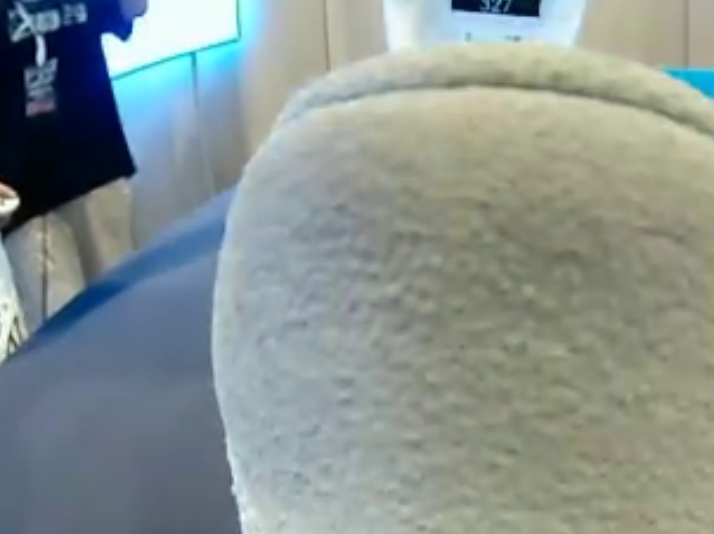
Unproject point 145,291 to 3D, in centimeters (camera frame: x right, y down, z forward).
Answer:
(-18.7, 1.3, 40.9)

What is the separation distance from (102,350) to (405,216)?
333mm

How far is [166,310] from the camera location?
13.99 inches

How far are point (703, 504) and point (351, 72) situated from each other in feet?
0.210

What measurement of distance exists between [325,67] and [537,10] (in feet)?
6.240

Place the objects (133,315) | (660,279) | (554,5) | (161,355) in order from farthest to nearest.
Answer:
1. (133,315)
2. (161,355)
3. (554,5)
4. (660,279)

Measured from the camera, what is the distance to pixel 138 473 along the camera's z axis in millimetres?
187

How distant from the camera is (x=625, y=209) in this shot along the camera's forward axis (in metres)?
0.042

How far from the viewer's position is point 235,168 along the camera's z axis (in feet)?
6.891

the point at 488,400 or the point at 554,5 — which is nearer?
the point at 488,400

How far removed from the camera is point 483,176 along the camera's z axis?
0.147ft

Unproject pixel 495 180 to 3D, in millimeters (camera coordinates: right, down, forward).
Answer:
(12, -8, 44)

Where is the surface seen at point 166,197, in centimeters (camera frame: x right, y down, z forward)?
(-90.4, -35.1, 221.5)

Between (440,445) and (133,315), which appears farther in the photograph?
(133,315)

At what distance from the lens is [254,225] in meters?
0.056

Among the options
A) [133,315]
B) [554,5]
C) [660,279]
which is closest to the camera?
[660,279]

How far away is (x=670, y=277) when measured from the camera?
0.041m

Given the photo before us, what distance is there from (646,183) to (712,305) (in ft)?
0.047

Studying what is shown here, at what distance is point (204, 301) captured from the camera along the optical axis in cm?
35.2

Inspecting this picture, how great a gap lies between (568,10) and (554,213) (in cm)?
14.1

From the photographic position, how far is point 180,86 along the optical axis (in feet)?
6.435

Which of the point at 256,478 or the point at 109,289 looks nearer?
the point at 256,478
